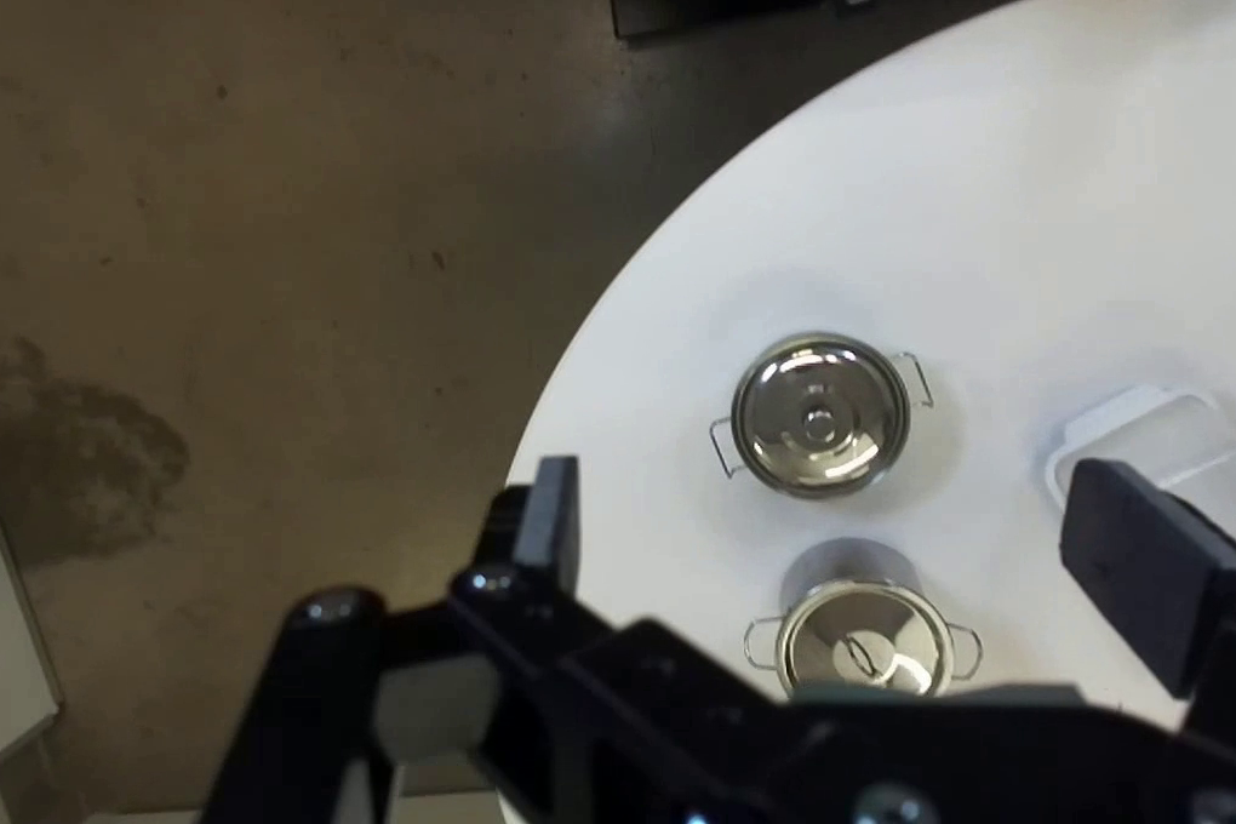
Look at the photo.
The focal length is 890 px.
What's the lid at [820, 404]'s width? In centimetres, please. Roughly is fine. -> 9 centimeters.
